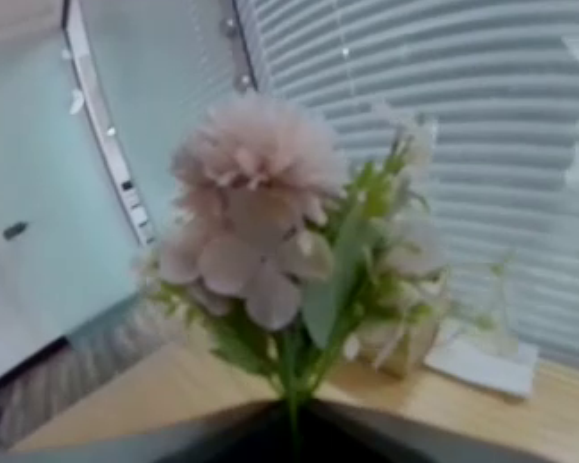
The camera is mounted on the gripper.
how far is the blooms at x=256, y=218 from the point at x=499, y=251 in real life Around 310mm.
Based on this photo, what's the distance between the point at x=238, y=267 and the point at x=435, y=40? Straight line: 311mm.
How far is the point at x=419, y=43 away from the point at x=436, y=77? My estimate is 42mm.
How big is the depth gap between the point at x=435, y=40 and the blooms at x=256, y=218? It's 142mm farther away.
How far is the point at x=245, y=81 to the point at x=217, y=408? My estimate is 498mm.
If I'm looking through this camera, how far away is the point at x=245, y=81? Close to 434mm.
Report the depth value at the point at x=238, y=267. Somewhere near 94mm.
